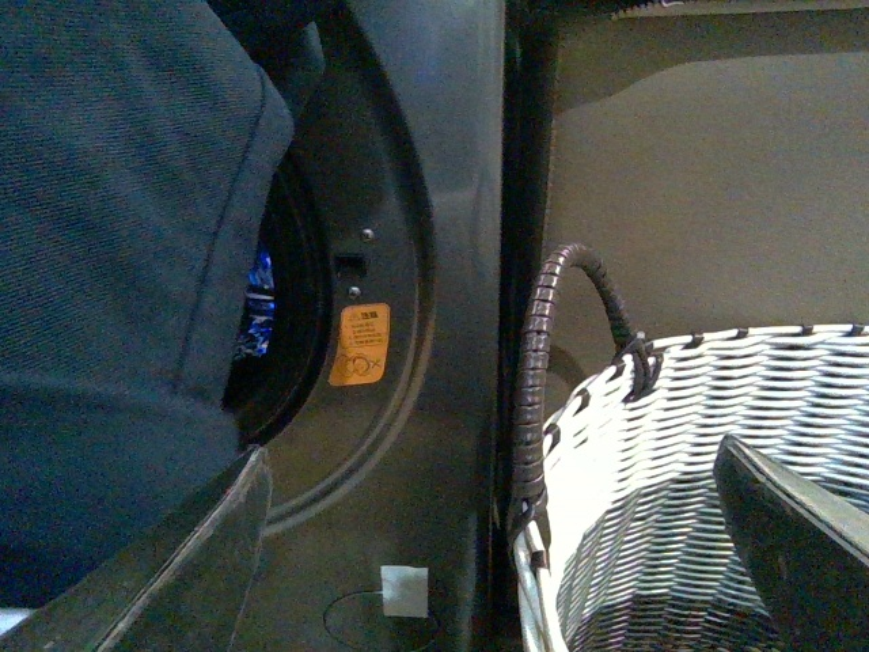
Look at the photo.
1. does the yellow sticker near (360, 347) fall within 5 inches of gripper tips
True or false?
False
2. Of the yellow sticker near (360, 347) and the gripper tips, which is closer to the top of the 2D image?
The yellow sticker near (360, 347)
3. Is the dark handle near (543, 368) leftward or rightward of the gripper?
right
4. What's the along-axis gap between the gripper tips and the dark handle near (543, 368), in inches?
3.6
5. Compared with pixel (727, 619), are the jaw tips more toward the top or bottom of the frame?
Top
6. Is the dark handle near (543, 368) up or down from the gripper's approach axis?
down
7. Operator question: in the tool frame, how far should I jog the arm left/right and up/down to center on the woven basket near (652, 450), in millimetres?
right by 137; down by 179
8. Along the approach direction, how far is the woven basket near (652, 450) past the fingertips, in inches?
7.8
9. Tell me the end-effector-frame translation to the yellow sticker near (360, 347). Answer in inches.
left by 2.3; down by 4.6; forward by 8.9
